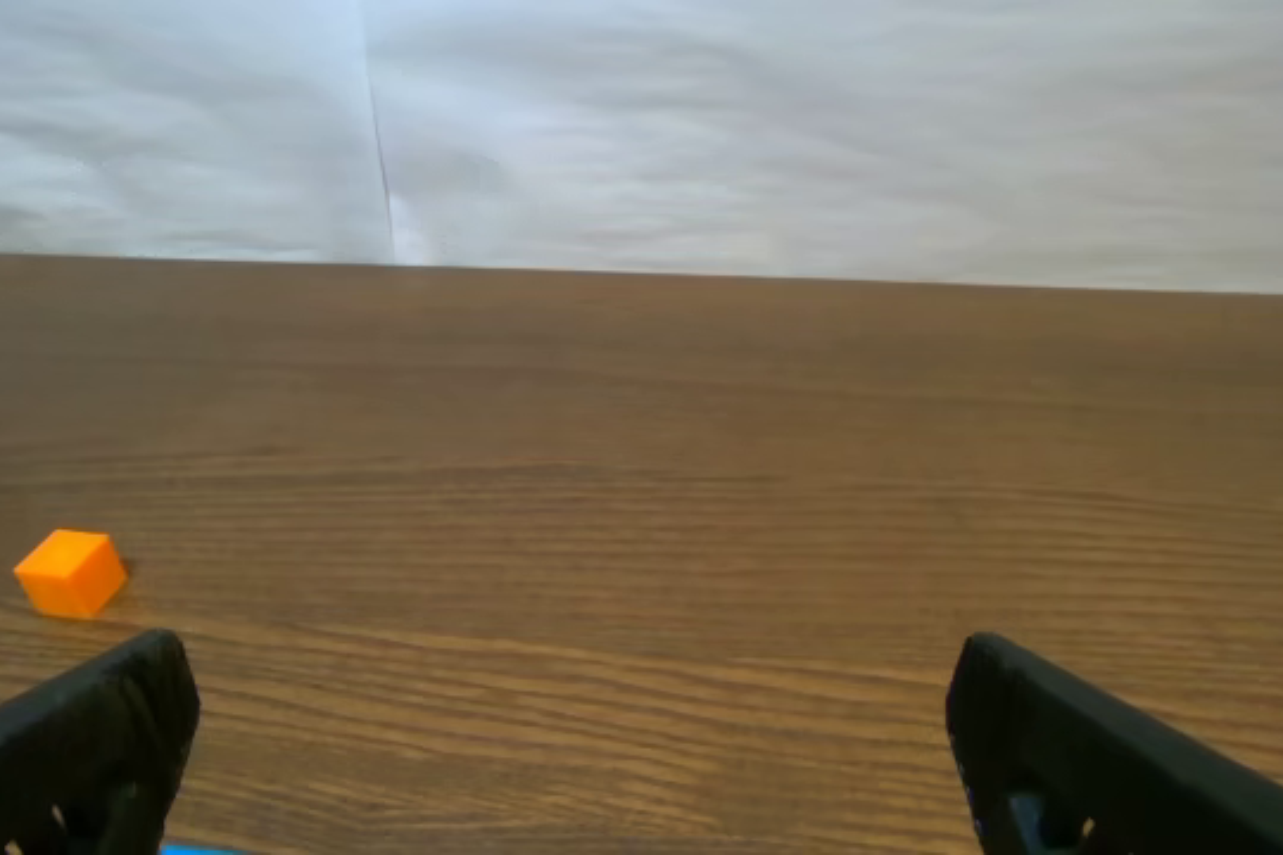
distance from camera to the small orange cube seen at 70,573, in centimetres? 32.2 cm
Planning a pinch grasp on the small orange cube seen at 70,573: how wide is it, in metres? 0.042 m
